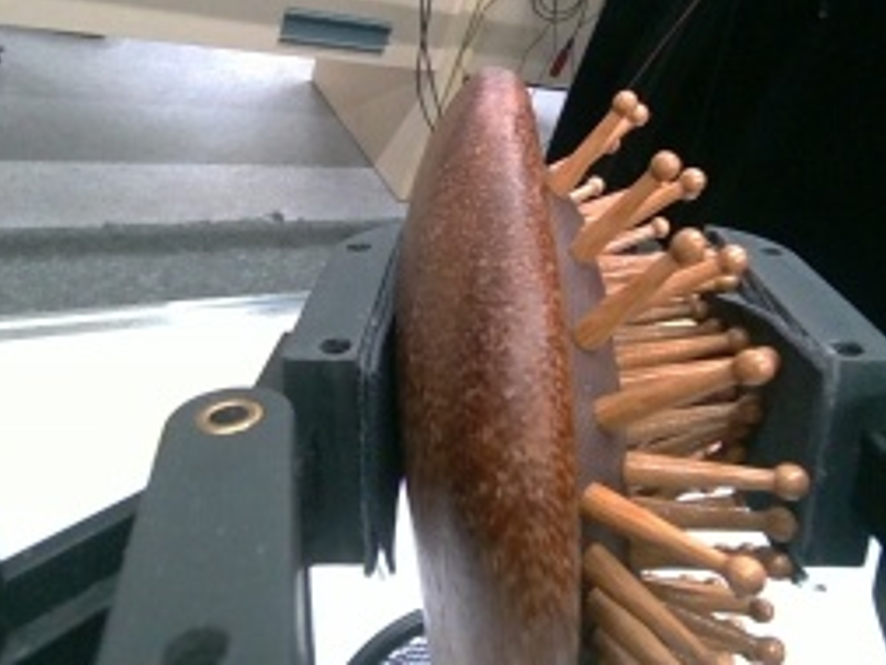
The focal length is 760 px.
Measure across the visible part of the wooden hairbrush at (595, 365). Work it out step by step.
Physical size ≈ 4.2 cm
Edges: (401, 369), (775, 363)
Apparent size = sqrt((775 - 401)^2 + (369 - 363)^2) = 374 px
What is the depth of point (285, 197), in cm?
157.7
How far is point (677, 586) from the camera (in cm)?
8.2
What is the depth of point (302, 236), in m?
1.498
